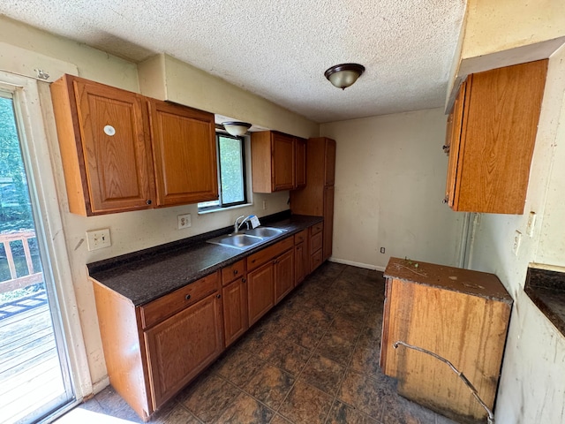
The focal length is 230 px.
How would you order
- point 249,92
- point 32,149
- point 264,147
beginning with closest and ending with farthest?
point 32,149
point 249,92
point 264,147

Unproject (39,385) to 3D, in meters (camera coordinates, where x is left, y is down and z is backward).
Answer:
(1.57, 1.12, -1.47)

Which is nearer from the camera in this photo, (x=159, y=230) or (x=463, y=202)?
(x=463, y=202)

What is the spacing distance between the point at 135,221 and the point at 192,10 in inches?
54.7

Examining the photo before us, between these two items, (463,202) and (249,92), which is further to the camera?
(249,92)

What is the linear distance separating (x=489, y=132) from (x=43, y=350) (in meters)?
2.94

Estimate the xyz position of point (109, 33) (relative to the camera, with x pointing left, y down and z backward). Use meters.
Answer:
(0.99, -1.02, -1.29)

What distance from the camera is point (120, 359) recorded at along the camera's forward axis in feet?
4.78

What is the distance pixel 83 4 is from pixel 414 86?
7.90 feet

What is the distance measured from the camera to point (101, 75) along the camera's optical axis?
4.90 feet

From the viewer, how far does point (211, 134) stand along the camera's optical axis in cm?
184

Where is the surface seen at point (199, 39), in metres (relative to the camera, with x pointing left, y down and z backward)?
(0.50, -1.03, -1.36)

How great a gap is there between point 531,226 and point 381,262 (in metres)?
2.54

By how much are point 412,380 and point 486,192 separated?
4.19 feet

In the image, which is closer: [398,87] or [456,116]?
[456,116]

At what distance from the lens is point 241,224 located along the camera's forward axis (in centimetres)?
262

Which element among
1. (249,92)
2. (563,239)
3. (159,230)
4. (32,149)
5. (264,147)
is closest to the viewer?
(563,239)

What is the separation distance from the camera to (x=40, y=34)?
4.11 feet

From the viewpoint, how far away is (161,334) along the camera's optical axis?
52.9 inches

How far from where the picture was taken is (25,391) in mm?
1434

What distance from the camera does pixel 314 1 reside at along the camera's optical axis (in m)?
1.05

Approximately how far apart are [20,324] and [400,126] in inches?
159

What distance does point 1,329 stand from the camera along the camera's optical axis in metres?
1.30
